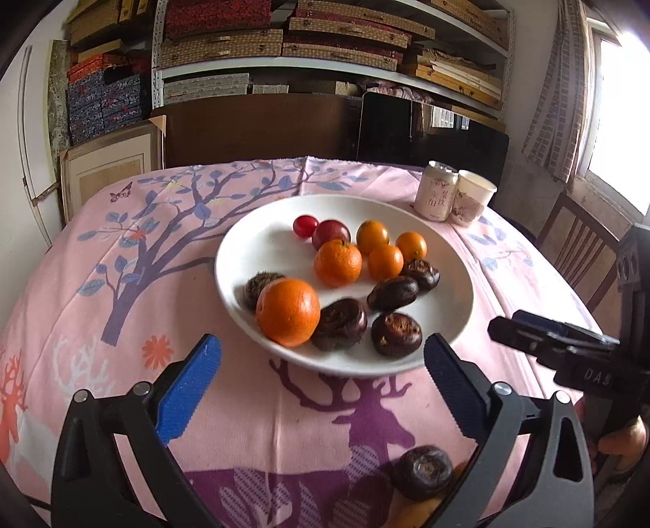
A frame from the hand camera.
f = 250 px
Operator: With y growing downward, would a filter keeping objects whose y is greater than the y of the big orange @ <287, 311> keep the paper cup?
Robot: No
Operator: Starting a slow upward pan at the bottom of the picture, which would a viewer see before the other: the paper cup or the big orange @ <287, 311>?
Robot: The big orange
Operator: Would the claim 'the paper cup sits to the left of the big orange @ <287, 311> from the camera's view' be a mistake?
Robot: Yes
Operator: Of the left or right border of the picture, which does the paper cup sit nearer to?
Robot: Right
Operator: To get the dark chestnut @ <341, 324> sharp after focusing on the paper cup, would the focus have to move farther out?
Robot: No
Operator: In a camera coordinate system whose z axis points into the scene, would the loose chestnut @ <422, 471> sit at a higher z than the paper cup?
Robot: No
